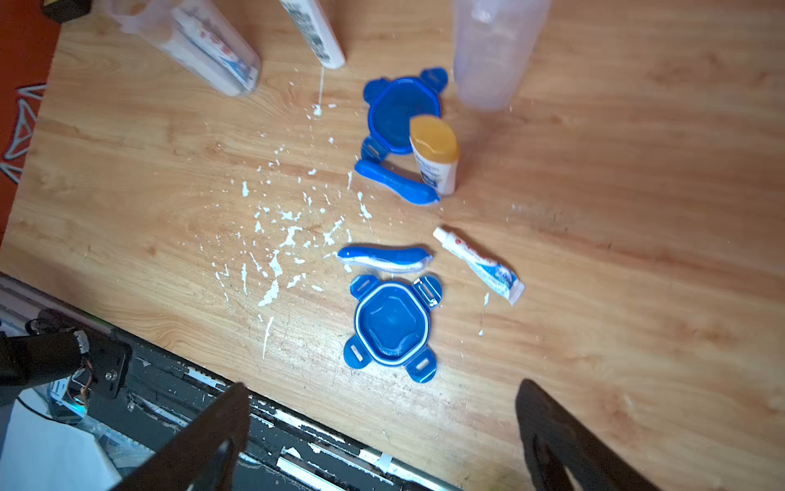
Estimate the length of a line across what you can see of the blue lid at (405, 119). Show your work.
Real size ≈ 8.6 cm
Endpoints: (397, 79), (412, 151)
Size in pixels = √((412 − 397)² + (151 − 79)²) = 74 px
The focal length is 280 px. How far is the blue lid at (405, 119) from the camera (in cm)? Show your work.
Distance = focal length × real size ÷ size in pixels = 280 × 8.6 ÷ 74 = 32.5 cm
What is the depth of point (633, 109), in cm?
27.4
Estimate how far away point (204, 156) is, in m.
0.397
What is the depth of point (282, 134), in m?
0.369
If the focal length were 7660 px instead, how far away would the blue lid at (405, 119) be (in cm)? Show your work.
Distance = focal length × real size ÷ size in pixels = 7660 × 8.6 ÷ 74 = 890.2 cm
